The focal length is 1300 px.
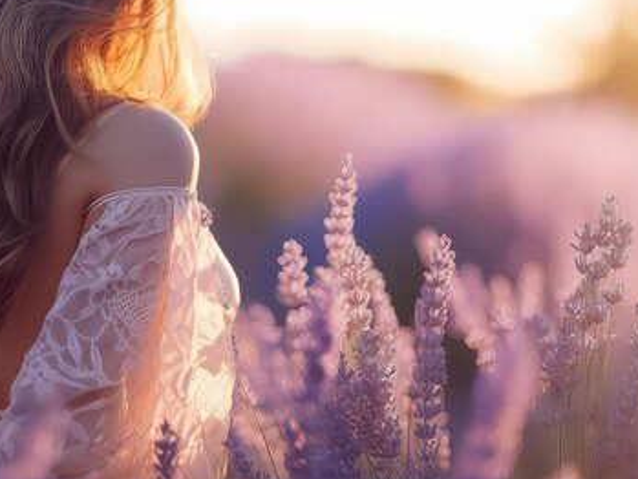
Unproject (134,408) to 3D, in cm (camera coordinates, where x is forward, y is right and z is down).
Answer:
(160, -23, 21)

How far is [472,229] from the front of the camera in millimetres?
3690

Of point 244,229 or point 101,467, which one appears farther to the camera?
point 244,229

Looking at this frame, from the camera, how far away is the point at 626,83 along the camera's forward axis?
21.7 ft

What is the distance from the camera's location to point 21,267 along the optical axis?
1770 millimetres

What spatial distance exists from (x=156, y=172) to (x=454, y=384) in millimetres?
2086

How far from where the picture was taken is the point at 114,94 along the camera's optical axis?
1.82m

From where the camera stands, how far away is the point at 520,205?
357 centimetres

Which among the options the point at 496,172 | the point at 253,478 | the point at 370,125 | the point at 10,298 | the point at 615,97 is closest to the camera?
the point at 253,478

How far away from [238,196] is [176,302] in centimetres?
252

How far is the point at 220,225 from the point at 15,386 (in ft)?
7.77

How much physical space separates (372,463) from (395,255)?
7.57 ft

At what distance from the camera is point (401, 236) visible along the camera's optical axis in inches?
147

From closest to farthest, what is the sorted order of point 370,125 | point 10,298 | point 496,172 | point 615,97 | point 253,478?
point 253,478 → point 10,298 → point 496,172 → point 370,125 → point 615,97

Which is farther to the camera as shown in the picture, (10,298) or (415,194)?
(415,194)

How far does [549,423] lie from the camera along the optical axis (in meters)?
1.60

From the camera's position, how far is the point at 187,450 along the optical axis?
59.2 inches

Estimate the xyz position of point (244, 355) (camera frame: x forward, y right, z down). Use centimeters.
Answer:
(153, -9, 14)

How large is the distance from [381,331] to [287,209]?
246 cm

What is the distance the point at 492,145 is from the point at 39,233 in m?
2.27

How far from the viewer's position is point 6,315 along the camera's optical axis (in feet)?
6.04

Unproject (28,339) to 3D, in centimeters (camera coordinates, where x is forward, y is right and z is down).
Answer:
(187, -42, 14)
